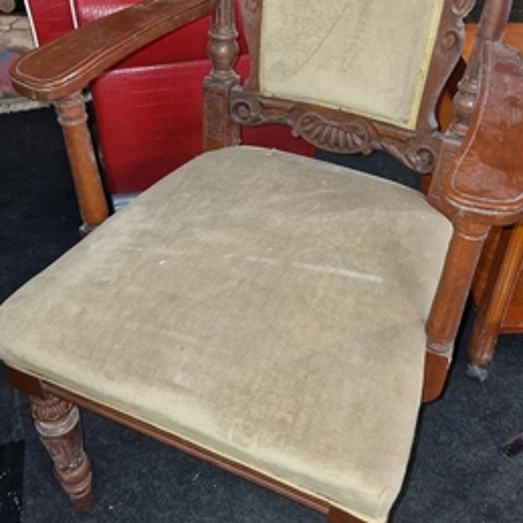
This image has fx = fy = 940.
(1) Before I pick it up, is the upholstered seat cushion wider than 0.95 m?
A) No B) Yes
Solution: A
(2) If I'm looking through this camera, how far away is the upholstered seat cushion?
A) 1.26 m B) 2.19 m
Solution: A
